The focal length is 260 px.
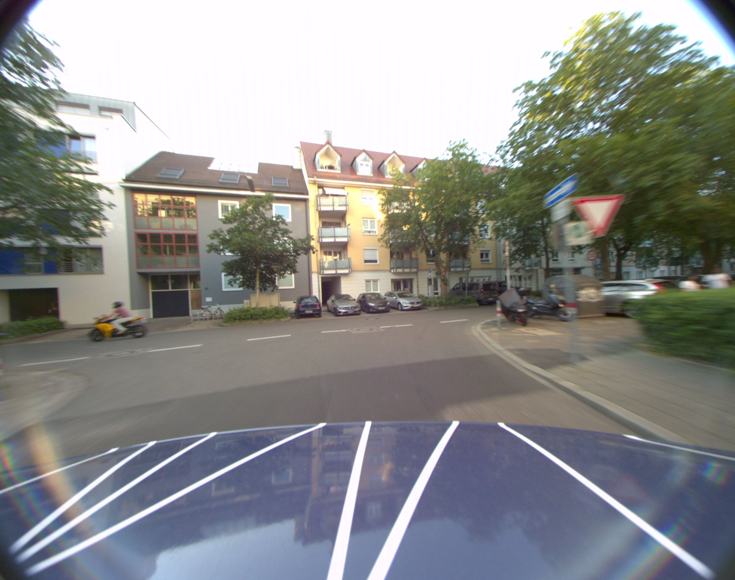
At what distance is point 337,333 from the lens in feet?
34.5

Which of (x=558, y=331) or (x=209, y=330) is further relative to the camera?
(x=209, y=330)

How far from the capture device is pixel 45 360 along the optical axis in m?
8.34

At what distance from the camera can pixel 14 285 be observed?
16.9 meters

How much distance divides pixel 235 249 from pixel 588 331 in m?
15.3

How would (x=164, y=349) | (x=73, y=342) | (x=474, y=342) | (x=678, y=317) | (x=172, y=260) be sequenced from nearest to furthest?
(x=678, y=317) < (x=474, y=342) < (x=164, y=349) < (x=73, y=342) < (x=172, y=260)

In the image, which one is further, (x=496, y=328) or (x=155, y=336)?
(x=155, y=336)

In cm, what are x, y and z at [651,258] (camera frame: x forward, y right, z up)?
(3157, 3458, 414)

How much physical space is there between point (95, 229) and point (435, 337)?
63.6 feet

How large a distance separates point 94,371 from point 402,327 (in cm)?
965

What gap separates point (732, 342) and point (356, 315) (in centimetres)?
1613

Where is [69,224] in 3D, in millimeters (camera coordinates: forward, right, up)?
(14587, -16955, 3852)

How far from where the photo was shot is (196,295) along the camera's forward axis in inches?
859

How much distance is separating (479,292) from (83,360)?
22195mm

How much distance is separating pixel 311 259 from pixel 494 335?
17.7m

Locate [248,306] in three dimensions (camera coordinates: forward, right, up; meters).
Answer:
(18.36, -8.55, -0.93)

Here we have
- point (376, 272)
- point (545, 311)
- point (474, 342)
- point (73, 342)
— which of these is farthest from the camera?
point (376, 272)

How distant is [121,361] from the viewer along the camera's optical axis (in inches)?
304

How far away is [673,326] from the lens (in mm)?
4628

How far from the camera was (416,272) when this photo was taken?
2533cm

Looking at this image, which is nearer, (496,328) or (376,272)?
(496,328)

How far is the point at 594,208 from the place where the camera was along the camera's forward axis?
4.66 meters

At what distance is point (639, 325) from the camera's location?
519 cm
